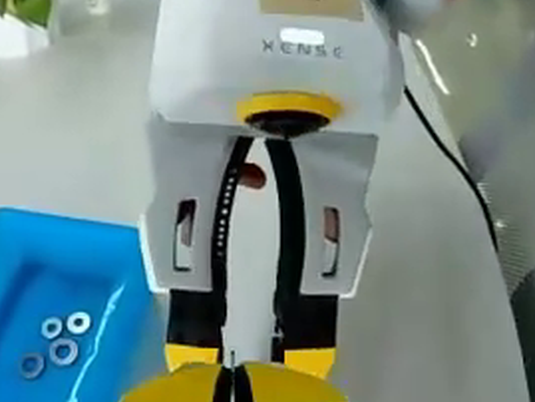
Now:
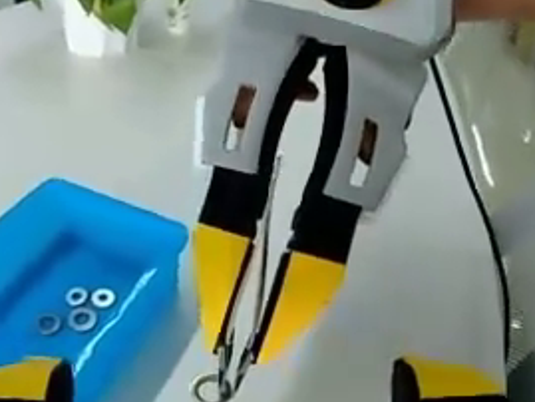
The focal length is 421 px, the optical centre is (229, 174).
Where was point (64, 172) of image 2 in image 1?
[9, 194]
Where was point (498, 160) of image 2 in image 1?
[449, 69]
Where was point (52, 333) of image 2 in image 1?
[37, 375]
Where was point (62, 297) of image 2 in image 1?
[38, 332]
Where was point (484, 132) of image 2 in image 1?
[428, 43]
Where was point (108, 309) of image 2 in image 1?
[86, 334]
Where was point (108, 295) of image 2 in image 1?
[83, 318]
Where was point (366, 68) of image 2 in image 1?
moved
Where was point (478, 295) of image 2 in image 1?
[466, 230]
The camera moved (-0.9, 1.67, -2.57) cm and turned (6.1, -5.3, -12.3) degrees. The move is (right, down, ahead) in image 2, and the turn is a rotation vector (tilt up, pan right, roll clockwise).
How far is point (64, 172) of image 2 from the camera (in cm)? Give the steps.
Same point in image 1: (9, 194)
Lens distortion: too large to triangulate
Estimated depth ≈ 39.7 cm
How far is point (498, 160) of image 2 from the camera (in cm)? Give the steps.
Same point in image 1: (449, 69)
Lens distortion: too large to triangulate
Estimated depth ≈ 230.0 cm
